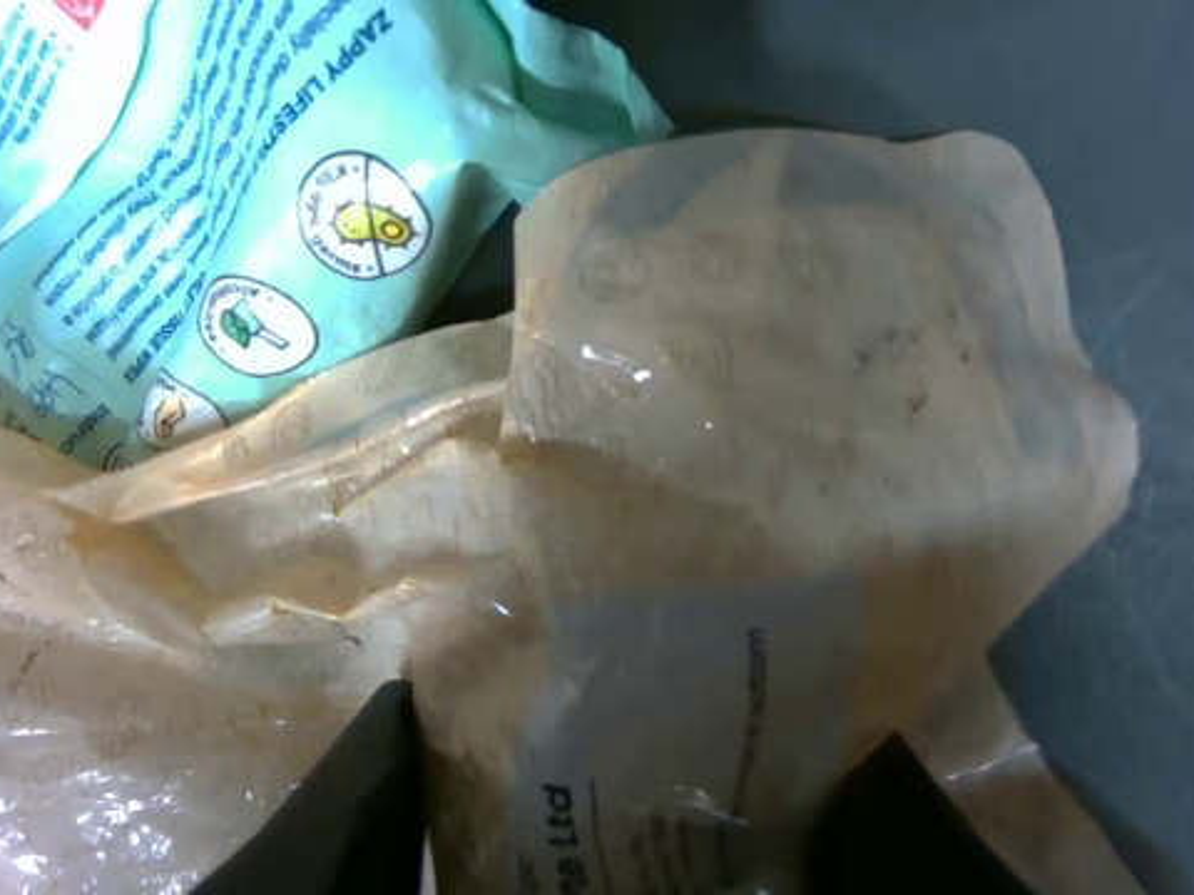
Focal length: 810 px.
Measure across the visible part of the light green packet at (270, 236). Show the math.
Actual span ≈ 3.9 cm
Endpoints: (140, 68), (360, 351)
Apparent span = √((360 − 140)² + (351 − 68)²) = 358 px
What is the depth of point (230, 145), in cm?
8.1
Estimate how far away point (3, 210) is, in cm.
9.9
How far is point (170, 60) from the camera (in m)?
0.084
